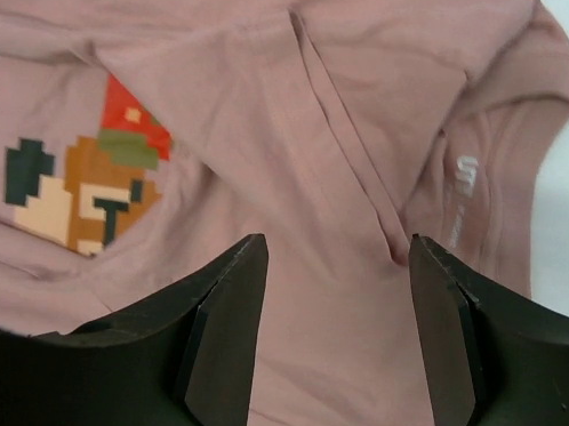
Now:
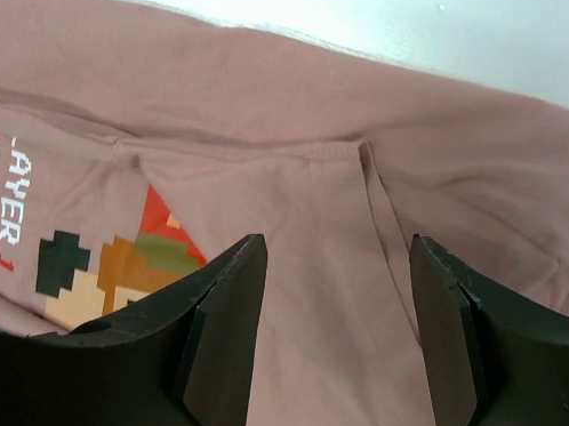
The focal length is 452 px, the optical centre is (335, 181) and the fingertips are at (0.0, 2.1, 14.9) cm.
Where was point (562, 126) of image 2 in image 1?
out of view
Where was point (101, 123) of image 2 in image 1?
[59, 29]
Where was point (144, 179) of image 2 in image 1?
[102, 79]
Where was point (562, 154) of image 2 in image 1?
[465, 4]
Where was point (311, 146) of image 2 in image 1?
[249, 24]
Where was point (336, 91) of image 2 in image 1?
out of view
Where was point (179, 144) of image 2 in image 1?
[133, 41]
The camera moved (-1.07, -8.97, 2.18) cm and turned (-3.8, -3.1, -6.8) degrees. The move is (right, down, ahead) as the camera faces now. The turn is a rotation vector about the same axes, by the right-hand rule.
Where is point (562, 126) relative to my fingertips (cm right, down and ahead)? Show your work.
In image 1: out of view, so can't triangulate
Depth ≈ 21.1 cm
Right of the camera = (x - centre x) * depth / focal length = (562 - 335) * 21.1 / 452 = 10.6 cm
Down from the camera = (y - centre y) * depth / focal length = (126 - 181) * 21.1 / 452 = -2.6 cm
Offset = (right, down, depth) - fingertips = (10.6, -2.6, 21.1) - (0.0, 2.1, 14.9) = (10.6, -4.7, 6.2) cm
If I closed now, would that point be between the fingertips? no
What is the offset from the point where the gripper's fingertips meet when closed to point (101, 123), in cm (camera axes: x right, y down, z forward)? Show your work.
In image 1: (59, 29)
Lens distortion: small
With the camera's turn undone = (59, 29) rotated by (3.8, 3.1, 6.8) degrees = (106, -30)
Parallax in y = -30 - 123 = -153 px
Pixels from centre = -30 - 181 = -211 px
Depth = (focal length * move down - pixels from centre * move ahead) / parallax = (452 * (-8.97) - (-211) * 2.18) / (-153) = (-4054.44 - (-459.98)) / (-153) = -3594.46 / (-153) = 23.5 cm
Right of the camera ≈ -12.3 cm
Down from the camera ≈ -3.1 cm
Offset = (right, down, depth) - fingertips = (-12.3, -3.1, 23.5) - (0.0, 2.1, 14.9) = (-12.3, -5.2, 8.6) cm
If I closed now, would that point be between the fingertips? no
